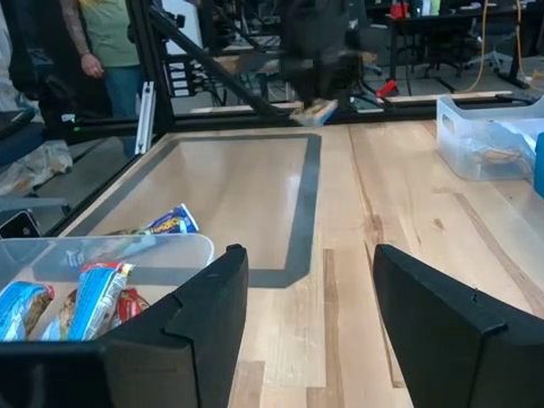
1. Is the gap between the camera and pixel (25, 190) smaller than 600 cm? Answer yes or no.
yes
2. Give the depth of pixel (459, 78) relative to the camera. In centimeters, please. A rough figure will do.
483 cm
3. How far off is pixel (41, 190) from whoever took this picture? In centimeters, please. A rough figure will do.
264 cm
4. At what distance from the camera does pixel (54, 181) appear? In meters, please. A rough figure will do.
2.81 m
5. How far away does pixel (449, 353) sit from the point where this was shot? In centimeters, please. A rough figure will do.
7 cm
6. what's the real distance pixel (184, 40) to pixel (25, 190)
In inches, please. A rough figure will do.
92 in
